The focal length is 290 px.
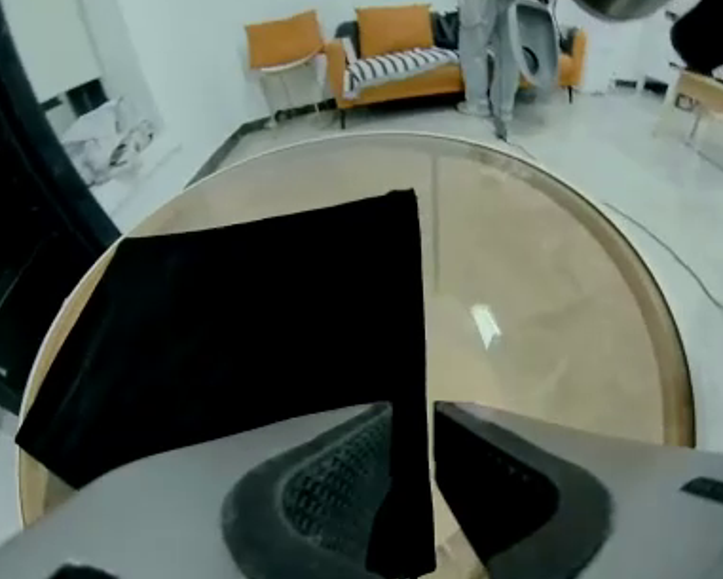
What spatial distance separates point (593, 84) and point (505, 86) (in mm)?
1350

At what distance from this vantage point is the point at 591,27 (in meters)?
1.313

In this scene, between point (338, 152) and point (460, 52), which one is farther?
point (460, 52)

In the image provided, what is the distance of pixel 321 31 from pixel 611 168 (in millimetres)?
2111

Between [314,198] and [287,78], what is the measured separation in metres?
2.152

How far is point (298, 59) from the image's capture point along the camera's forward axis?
1.644 m

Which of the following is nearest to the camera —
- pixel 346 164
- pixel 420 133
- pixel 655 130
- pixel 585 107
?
pixel 420 133

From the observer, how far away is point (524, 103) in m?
1.625

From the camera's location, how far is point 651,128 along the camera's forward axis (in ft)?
3.906

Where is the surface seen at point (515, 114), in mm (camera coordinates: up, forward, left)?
(1160, 1512, -985)

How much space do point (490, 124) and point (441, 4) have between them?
3.748 feet

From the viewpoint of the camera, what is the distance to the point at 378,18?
4.939ft

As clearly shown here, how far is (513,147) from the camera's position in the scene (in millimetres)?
1270

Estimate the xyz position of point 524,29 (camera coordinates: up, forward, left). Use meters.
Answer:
(1.542, 1.117, -0.902)

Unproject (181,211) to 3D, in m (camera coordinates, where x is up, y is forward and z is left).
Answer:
(0.107, 0.389, 0.266)

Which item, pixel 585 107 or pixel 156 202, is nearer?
pixel 156 202

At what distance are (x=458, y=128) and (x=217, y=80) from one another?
1.740 m

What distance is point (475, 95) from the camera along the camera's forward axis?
4.849 ft

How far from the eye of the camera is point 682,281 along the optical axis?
1.982 feet

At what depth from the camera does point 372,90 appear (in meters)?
1.492

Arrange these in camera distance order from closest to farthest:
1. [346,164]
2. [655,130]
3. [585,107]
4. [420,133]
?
1. [420,133]
2. [346,164]
3. [655,130]
4. [585,107]

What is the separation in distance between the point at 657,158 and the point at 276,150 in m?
1.944

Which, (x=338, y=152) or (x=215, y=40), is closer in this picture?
(x=338, y=152)
